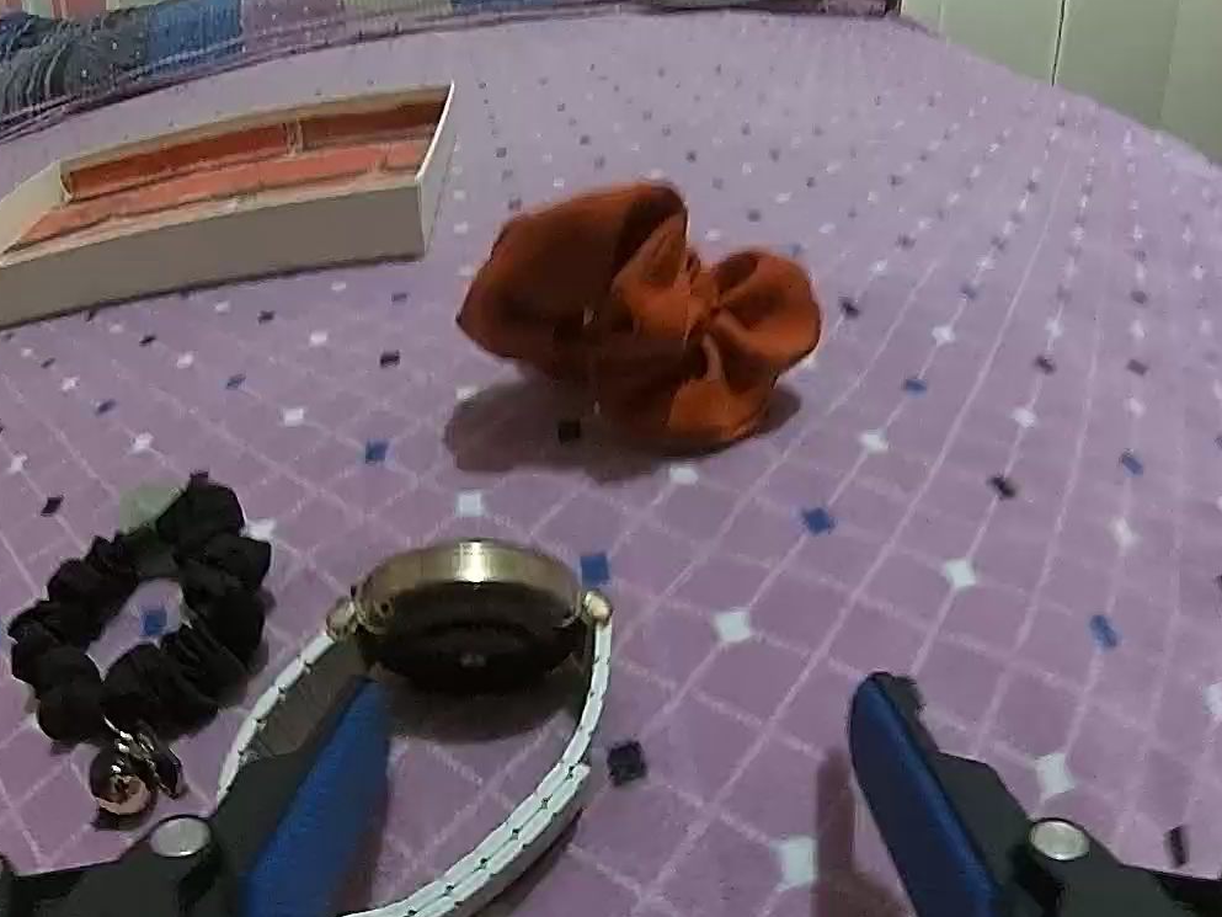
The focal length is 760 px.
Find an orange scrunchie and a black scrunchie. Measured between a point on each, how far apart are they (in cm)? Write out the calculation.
Orange scrunchie: pixel (595, 289), depth ≈ 17.0 cm
Black scrunchie: pixel (170, 684), depth ≈ 12.7 cm
Gap across the image ≈ 11.7 cm
Depth gap = 17.0 - 12.7 = 4.3 cm
Total distance = sqrt(gap across the image^2 + depth gap^2) = sqrt(11.7^2 + 4.3^2) = 12.5 cm
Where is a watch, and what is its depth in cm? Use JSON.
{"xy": [464, 618], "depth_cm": 12.9}
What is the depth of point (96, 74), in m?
0.86
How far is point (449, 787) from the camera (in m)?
0.13
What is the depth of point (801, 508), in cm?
17.7
